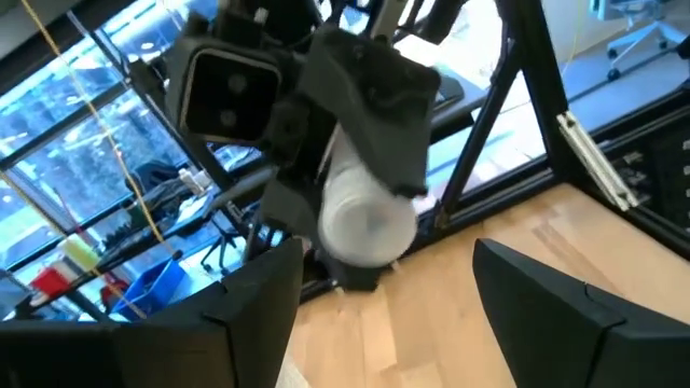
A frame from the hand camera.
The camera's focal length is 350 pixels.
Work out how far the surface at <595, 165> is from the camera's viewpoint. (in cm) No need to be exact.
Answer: About 47 cm.
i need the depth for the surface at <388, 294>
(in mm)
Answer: About 550 mm.
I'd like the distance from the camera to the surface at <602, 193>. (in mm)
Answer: About 490 mm.
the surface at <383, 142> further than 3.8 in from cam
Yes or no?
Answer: Yes.
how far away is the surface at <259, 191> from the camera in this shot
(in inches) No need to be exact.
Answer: About 38 in.
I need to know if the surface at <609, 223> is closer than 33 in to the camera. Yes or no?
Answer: Yes.
